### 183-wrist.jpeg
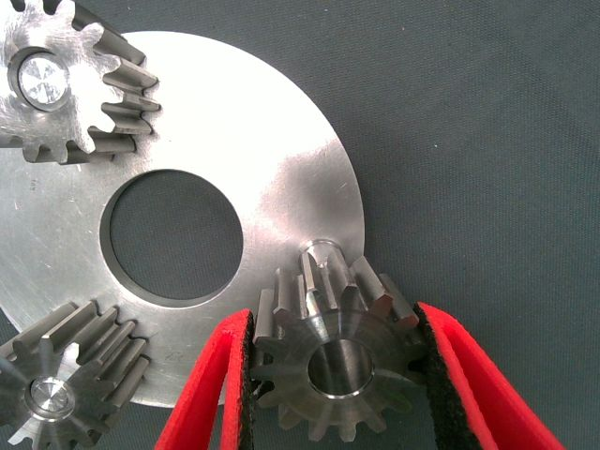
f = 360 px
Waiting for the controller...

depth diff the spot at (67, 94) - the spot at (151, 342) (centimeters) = -5
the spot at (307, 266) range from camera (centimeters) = 10
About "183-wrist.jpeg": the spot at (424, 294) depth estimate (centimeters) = 15
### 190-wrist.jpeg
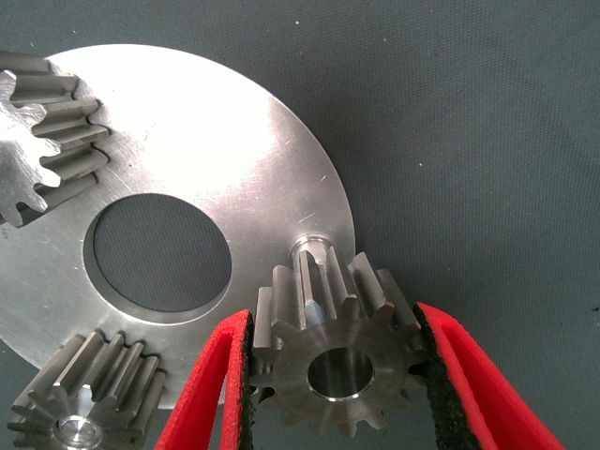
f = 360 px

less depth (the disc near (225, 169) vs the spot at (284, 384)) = spot at (284, 384)
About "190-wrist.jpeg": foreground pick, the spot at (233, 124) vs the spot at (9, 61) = spot at (9, 61)
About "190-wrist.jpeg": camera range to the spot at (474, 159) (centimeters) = 13
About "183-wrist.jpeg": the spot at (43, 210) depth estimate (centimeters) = 13
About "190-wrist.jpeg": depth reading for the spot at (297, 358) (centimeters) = 8
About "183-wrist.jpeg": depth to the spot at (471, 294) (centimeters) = 15
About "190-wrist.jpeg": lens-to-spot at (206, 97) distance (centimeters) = 11
